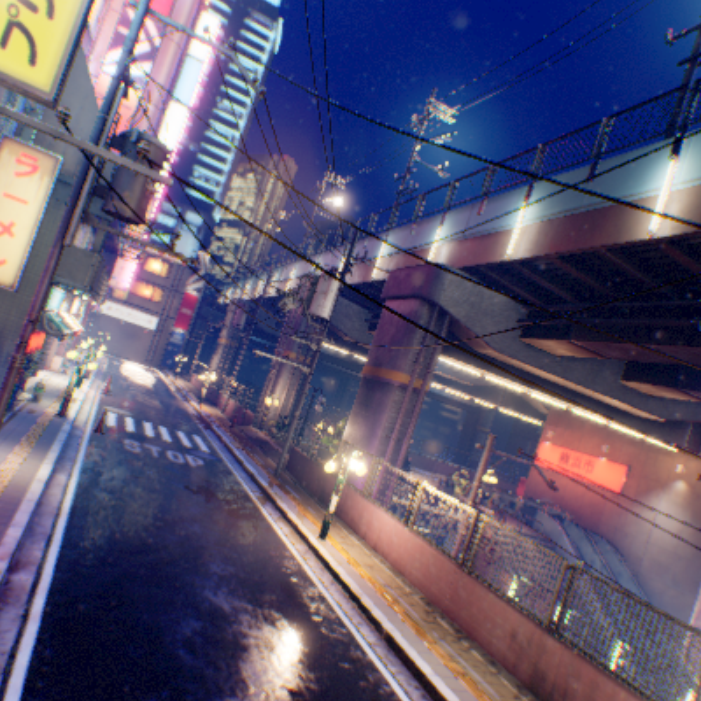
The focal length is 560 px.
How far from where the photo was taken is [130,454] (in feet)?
56.3

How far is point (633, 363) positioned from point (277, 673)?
20.6 m

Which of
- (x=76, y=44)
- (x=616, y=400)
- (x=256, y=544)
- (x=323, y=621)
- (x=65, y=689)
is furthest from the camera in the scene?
(x=616, y=400)

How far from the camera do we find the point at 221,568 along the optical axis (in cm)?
1055

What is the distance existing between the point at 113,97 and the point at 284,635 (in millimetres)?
10118

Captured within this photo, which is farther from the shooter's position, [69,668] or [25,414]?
[25,414]

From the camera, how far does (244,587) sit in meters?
10.0

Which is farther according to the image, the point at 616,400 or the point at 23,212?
the point at 616,400

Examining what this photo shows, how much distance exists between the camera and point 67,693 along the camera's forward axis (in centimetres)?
570

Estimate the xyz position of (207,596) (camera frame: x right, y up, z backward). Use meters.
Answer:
(-2.41, -4.11, -9.14)

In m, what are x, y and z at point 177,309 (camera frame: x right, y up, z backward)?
(-19.85, 4.62, -63.05)

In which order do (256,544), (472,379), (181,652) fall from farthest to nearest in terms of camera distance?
(472,379) → (256,544) → (181,652)

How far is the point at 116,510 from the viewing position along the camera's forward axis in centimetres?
1172

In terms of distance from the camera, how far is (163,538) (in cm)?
1105

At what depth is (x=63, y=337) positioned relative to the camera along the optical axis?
1760cm

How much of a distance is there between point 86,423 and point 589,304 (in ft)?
58.1

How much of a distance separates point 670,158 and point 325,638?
12726 millimetres

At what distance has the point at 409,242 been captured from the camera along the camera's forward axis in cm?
2490

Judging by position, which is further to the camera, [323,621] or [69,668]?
[323,621]

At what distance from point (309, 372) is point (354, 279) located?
9439 mm

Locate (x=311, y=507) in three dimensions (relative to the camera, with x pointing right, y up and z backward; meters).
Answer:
(-1.30, -4.95, -17.49)

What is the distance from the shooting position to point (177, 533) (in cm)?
1163

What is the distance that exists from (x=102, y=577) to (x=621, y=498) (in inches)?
1145
